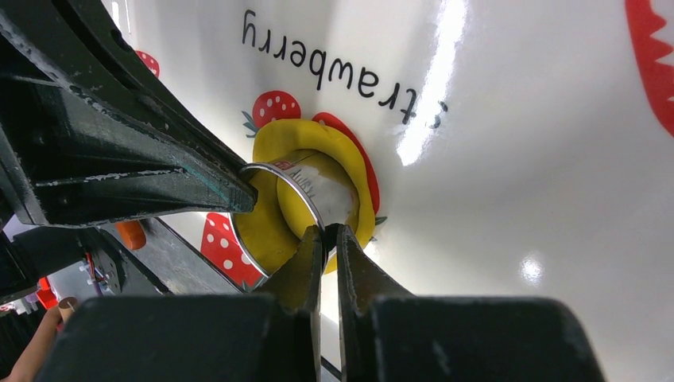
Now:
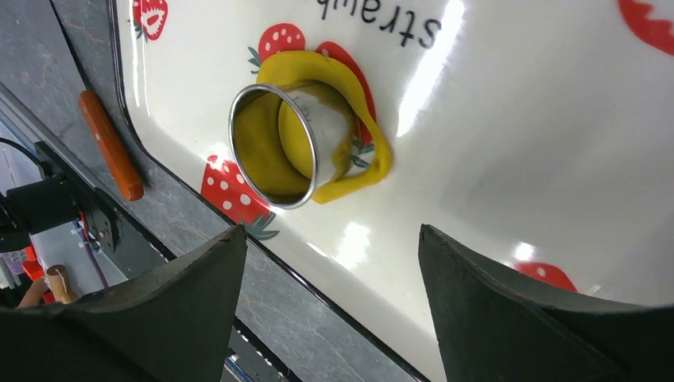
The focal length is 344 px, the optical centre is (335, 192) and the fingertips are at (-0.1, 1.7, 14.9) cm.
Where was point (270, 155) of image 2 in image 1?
[268, 224]
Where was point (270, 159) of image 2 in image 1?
[268, 228]
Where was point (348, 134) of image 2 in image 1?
[354, 209]
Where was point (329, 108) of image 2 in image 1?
[329, 181]
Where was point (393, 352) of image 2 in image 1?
out of view
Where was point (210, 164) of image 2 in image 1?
[209, 221]
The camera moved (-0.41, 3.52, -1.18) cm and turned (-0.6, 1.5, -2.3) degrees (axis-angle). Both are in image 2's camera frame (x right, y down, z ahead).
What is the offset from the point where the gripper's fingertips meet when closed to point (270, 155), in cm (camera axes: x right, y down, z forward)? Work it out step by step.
Same point in image 1: (268, 224)
Lens distortion: small
Corrected for the turn = (268, 224) rotated by (0.6, -1.5, 2.3) degrees = (258, 218)
Disparity in y = 218 - 155 = 63 px
Pixels from centre = 218 - 192 = 26 px
Depth = (focal length · move down - pixels from centre · move ahead) / disparity = (344 · 3.52 - 26 · (-1.18)) / 63 = (1210.88 - (-30.68)) / 63 = 1241.56 / 63 = 19.7 cm
Right of the camera = (x - centre x) · depth / focal length = (270 - 335) · 19.7 / 344 = -3.7 cm
Down from the camera = (y - centre y) · depth / focal length = (155 - 192) · 19.7 / 344 = -2.1 cm
From the fingertips = (right, down, depth) - fingertips = (-3.7, -2.1, 19.7) - (-0.1, 1.7, 14.9) = (-3.6, -3.8, 4.8) cm
Between the fingers? no
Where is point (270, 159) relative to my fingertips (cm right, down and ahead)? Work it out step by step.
Same point in image 1: (268, 228)
Lens distortion: small
Corrected for the turn = (268, 228) rotated by (0.6, -1.5, 2.3) degrees = (257, 222)
Disparity in y = 222 - 159 = 63 px
Pixels from centre = 222 - 192 = 30 px
Depth = (focal length · move down - pixels from centre · move ahead) / disparity = (344 · 3.52 - 30 · (-1.18)) / 63 = (1210.88 - (-35.4)) / 63 = 1246.28 / 63 = 19.8 cm
Right of the camera = (x - centre x) · depth / focal length = (270 - 335) · 19.8 / 344 = -3.7 cm
Down from the camera = (y - centre y) · depth / focal length = (159 - 192) · 19.8 / 344 = -1.9 cm
From the fingertips = (right, down, depth) - fingertips = (-3.7, -1.9, 19.8) - (-0.1, 1.7, 14.9) = (-3.6, -3.6, 4.9) cm
Between the fingers? no
